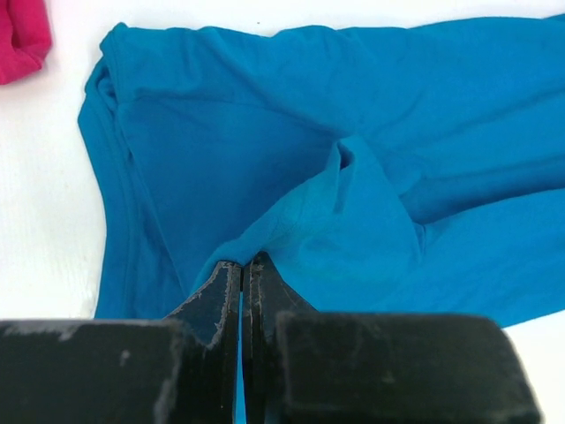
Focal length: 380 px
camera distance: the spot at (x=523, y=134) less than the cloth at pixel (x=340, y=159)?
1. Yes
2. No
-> 2. No
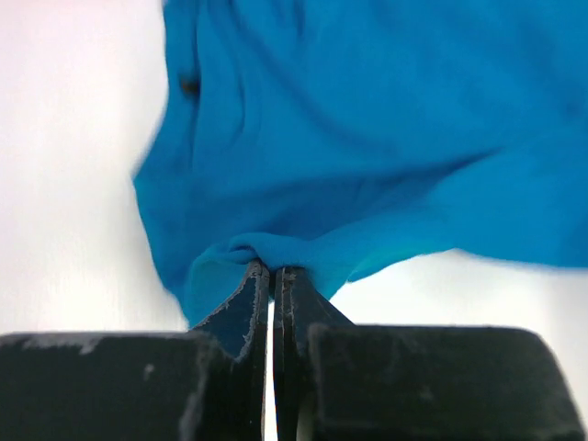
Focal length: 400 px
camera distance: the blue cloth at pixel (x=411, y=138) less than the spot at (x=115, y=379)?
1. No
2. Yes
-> 1. No
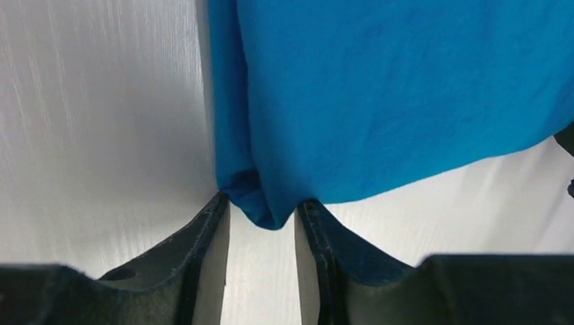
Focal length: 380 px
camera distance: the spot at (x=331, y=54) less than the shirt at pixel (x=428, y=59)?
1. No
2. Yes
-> 2. Yes
